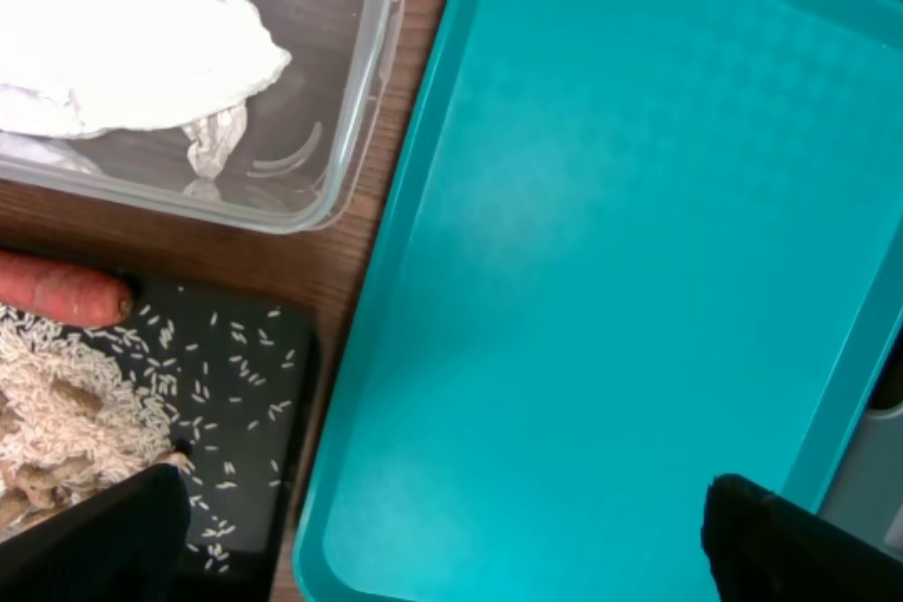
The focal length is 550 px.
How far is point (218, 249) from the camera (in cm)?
27.6
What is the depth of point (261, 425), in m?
0.293
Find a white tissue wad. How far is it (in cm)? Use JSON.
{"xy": [87, 67], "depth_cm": 21.9}
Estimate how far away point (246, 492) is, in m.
0.300
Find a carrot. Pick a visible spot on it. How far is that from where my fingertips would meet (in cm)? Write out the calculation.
Where the fingertips would meet: at (442, 495), depth ≈ 9.5 cm
Carrot: at (69, 293), depth ≈ 24.5 cm
Ahead = object depth - fingertip depth = 24.5 - 9.5 = 15.0 cm
Right of the fingertips ≈ -17.1 cm
Down from the fingertips ≈ -3.8 cm
Total distance = √(ahead² + right² + down²) = √(15.0² + (-17.1)² + (-3.8)²) = 23.1 cm
